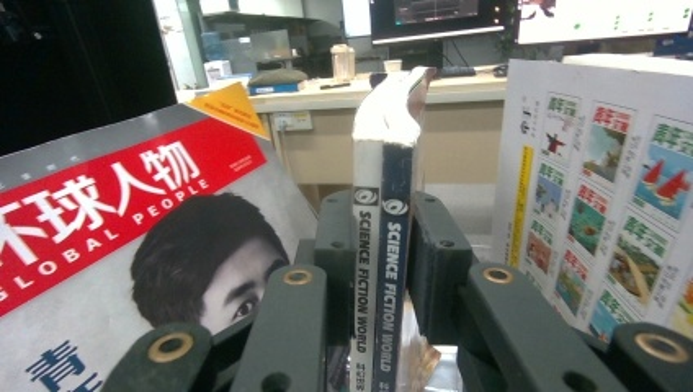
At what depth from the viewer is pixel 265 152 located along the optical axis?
28.6 cm

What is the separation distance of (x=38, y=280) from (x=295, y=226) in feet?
0.526

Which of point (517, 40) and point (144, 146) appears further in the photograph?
point (517, 40)

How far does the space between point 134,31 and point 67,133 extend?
0.432 metres

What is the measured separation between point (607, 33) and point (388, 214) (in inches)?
73.97

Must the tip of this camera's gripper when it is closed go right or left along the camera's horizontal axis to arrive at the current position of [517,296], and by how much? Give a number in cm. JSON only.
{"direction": "right", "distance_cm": 2.4}

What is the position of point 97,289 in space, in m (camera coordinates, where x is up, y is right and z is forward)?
(-0.047, -0.125, 0.177)

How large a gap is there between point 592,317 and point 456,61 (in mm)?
1938

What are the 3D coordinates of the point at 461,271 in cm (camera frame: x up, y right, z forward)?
(-1.7, 2.6, 8.0)

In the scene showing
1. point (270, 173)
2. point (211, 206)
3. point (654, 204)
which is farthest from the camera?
point (270, 173)

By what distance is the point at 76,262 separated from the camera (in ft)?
0.573

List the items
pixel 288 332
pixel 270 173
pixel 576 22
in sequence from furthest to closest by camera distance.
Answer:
pixel 576 22
pixel 270 173
pixel 288 332

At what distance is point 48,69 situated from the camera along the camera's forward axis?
1156 mm

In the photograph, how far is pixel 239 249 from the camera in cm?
24.4

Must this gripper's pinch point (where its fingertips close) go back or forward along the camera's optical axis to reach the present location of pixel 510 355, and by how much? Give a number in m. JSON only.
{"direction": "back", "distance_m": 0.056}

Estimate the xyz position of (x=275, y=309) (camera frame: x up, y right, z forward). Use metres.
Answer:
(-0.020, -0.013, 0.063)

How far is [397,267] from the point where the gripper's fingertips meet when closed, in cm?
2.7

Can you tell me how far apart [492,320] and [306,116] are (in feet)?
5.023

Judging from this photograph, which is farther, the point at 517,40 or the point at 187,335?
the point at 517,40

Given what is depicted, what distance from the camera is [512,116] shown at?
22.2cm

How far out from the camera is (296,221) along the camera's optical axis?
0.291m

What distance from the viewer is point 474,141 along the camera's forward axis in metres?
1.429

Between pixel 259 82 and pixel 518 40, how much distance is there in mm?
1205

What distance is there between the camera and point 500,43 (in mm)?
1774

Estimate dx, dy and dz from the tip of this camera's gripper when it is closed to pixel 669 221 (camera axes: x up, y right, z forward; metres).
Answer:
(-0.002, 0.101, 0.008)

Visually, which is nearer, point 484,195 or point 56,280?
point 56,280

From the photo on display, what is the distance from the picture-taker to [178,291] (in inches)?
8.07
